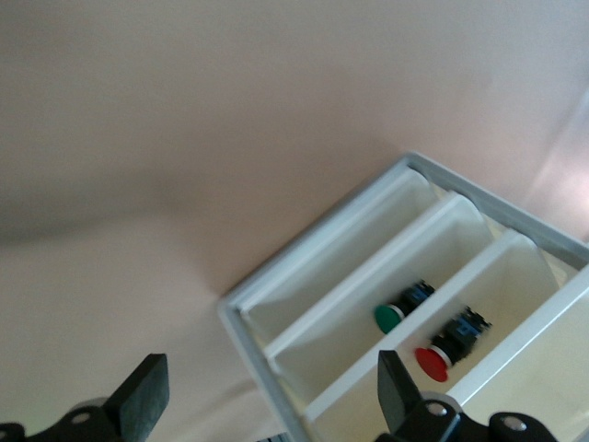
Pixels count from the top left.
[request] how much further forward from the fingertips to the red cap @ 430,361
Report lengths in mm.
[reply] 188
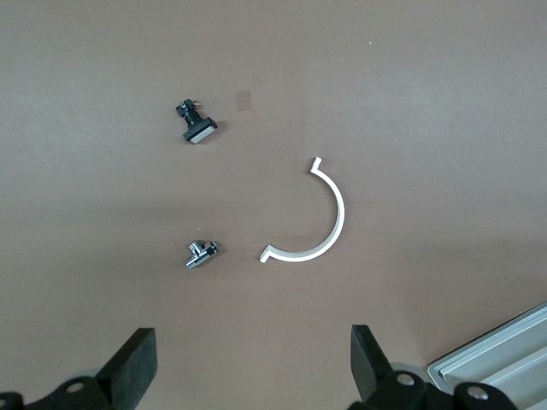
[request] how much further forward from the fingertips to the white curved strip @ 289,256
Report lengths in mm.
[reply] 393
